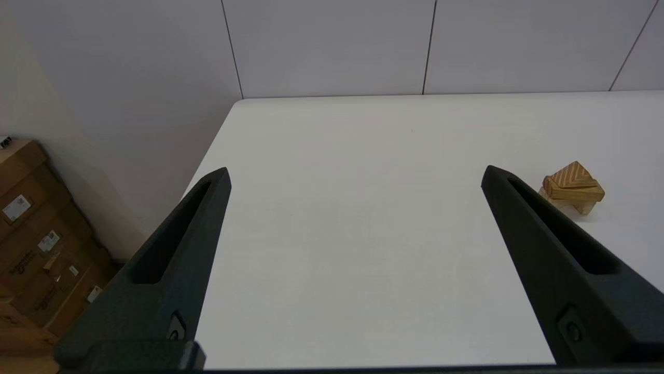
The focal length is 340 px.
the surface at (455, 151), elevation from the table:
0.0 cm
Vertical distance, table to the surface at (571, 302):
25.1 cm
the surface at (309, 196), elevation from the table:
0.0 cm
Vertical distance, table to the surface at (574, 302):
25.2 cm
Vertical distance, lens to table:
32.3 cm
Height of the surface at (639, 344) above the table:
26.0 cm
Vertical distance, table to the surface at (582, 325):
25.1 cm
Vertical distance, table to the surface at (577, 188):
4.7 cm
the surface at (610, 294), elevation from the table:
26.0 cm
